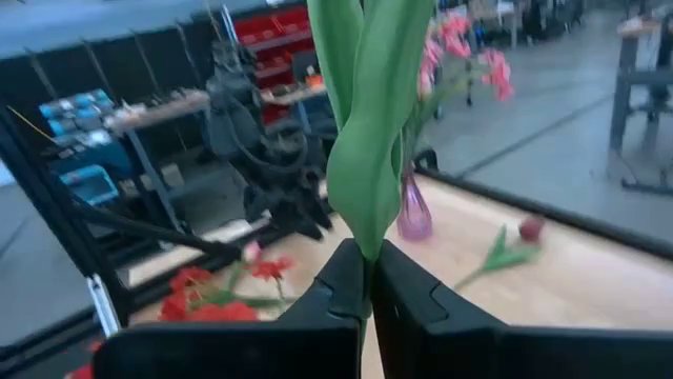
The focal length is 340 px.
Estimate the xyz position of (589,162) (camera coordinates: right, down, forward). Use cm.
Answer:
(180.4, -21.5, 241.1)

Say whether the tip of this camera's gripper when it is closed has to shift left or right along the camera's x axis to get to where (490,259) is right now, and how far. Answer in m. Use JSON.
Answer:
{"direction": "right", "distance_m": 0.242}

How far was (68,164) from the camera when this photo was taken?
2337 mm

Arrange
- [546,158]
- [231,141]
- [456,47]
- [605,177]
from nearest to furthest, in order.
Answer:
[231,141] → [456,47] → [605,177] → [546,158]

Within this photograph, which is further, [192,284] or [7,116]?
[192,284]

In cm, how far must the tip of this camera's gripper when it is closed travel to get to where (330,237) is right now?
64.2

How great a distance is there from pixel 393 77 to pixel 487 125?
3.761 m

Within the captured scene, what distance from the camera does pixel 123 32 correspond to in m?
3.562

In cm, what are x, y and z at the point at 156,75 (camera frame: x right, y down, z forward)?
(-200.2, -129.9, 374.4)

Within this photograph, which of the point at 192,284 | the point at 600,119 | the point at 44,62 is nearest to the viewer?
the point at 192,284

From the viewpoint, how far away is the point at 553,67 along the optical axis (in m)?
4.635

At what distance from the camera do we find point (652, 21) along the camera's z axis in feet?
6.949

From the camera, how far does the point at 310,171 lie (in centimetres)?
53.7

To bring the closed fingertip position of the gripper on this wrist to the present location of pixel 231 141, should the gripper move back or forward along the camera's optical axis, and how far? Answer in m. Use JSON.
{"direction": "forward", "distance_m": 0.330}

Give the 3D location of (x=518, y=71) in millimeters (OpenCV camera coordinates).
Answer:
(2684, -1793, 4988)

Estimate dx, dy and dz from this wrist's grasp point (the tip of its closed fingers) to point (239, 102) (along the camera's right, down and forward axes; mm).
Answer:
(-149, -146, 373)

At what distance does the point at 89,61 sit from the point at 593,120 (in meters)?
4.929

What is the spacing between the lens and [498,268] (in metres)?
0.545

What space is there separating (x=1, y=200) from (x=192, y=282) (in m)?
5.422

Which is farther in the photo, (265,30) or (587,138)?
(265,30)

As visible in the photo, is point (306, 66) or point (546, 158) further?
point (306, 66)

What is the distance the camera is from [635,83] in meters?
2.371

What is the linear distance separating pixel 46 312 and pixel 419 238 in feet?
8.729

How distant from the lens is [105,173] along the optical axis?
2375 millimetres

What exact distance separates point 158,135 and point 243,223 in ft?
8.363

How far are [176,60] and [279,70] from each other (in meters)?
1.144

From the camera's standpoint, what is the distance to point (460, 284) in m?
0.535
